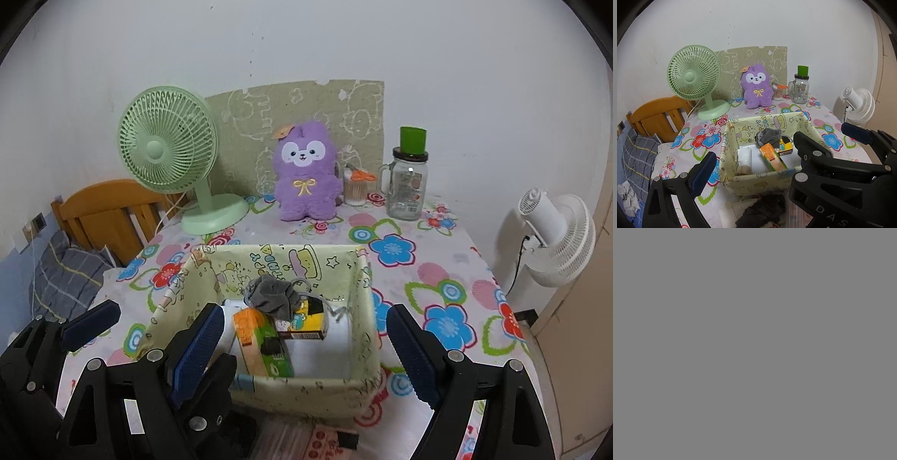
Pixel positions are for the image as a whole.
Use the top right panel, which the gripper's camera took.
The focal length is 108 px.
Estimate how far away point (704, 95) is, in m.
0.38
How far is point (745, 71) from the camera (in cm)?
47.7
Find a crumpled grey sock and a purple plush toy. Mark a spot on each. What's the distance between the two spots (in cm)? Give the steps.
Crumpled grey sock: at (769, 137), depth: about 22.8 cm
Purple plush toy: at (757, 88), depth: about 45.9 cm
Difference in the image plane: about 18.5 cm
Depth difference = 45.9 - 22.8 = 23.1 cm
Distance = sqrt(difference in the image plane^2 + depth difference^2) = sqrt(18.5^2 + 23.1^2) = 29.6 cm
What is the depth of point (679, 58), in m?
0.24
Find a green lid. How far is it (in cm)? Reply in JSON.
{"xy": [803, 71], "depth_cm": 41.4}
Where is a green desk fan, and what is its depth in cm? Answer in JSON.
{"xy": [696, 79], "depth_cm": 30.0}
